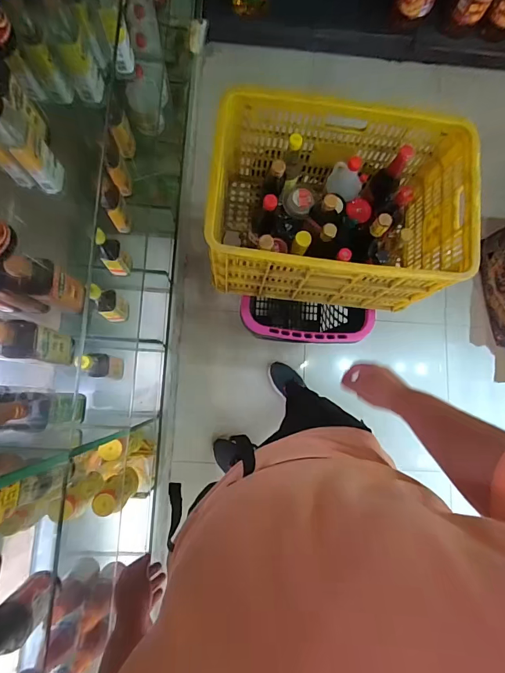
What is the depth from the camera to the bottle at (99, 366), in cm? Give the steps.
Opposite edges: (79, 364), (124, 369)
Real size parallel to the image plane ≈ 10.5 cm
Size in the image = sqrt((124 - 79)^2 + (369 - 364)^2) = 45 px
Focal length ≈ 390 px
Depth = focal length * real size / size in the image = 390 * 10.5 / 45 = 91.0 cm
